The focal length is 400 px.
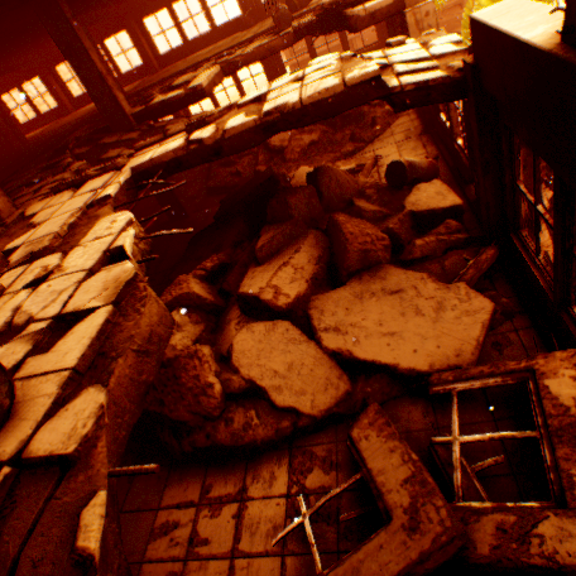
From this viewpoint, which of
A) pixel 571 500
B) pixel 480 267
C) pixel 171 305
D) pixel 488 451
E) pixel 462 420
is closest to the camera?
pixel 571 500

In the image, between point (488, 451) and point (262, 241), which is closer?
point (488, 451)

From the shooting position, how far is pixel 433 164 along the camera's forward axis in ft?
25.4

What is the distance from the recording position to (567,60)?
2522 mm

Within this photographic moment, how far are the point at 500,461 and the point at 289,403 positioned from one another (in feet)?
7.18

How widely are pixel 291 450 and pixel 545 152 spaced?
3.97m

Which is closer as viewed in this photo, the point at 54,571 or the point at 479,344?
the point at 54,571

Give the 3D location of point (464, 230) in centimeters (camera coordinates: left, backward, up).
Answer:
(-284, -655, 93)

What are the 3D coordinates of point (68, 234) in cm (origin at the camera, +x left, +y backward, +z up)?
(253, -465, 62)

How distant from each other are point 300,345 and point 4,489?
3.54 meters

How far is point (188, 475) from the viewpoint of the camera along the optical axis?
501 cm

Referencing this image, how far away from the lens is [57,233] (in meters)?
4.53

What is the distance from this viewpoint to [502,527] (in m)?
3.01

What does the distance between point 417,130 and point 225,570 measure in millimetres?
9911

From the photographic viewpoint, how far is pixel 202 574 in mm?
4055

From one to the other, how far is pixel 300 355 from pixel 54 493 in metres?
3.46

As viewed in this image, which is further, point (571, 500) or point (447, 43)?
point (447, 43)

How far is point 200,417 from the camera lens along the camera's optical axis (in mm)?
4730

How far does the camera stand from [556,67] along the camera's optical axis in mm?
2663

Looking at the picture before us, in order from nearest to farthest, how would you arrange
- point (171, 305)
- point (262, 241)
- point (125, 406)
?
1. point (125, 406)
2. point (171, 305)
3. point (262, 241)

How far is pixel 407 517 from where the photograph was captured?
3.20 m

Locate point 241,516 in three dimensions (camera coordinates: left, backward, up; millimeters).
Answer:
(500, -4357, -2467)

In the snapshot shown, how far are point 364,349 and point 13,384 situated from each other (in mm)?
3634
